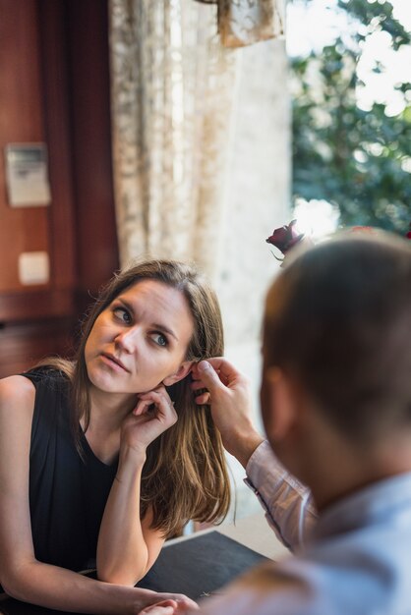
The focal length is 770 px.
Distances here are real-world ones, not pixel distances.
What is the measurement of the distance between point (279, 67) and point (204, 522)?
7.43ft

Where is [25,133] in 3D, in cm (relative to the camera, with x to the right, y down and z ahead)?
(-80, -77, 339)

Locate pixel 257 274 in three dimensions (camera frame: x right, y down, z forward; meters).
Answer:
(0.23, -0.14, 3.38)

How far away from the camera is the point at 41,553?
1.50m

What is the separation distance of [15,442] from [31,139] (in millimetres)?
2251

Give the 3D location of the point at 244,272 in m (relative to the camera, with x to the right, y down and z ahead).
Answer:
(0.17, -0.15, 3.34)

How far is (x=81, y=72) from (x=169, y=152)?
779 mm

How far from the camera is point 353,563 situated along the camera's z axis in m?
0.61

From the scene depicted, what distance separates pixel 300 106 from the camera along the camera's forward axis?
136 inches

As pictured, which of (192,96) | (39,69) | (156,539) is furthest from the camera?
(39,69)

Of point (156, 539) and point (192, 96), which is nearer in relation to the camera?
point (156, 539)

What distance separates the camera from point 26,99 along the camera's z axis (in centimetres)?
338

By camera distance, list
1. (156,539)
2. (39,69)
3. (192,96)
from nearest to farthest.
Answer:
(156,539) → (192,96) → (39,69)

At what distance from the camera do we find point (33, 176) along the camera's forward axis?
3.41 meters

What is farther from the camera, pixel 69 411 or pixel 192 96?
pixel 192 96

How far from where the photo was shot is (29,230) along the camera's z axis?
3449 mm

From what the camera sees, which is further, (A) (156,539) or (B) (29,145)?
(B) (29,145)

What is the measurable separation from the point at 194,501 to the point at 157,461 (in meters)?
0.11

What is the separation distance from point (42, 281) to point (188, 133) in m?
1.06

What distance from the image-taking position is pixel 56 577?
4.36 ft

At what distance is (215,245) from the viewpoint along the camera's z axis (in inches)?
117

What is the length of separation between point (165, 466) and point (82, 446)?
0.18m

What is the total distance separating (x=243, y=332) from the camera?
131 inches
